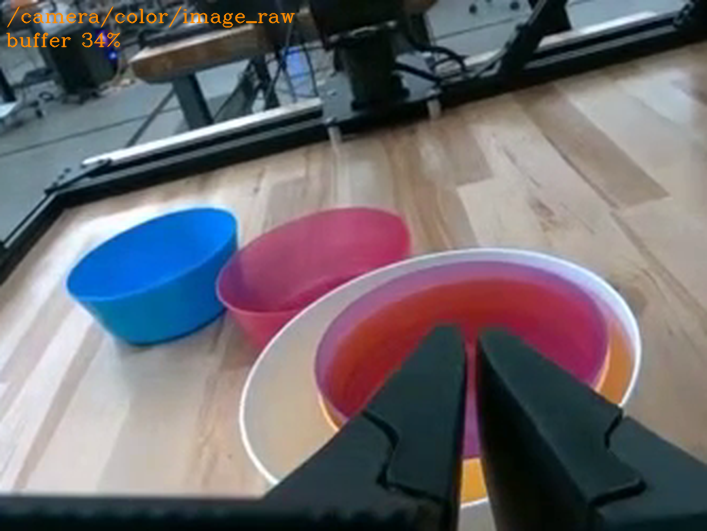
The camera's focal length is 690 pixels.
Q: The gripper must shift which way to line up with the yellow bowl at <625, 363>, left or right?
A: Easy: right.
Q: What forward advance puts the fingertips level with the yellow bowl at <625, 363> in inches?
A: 4.8 inches from the fingertips.
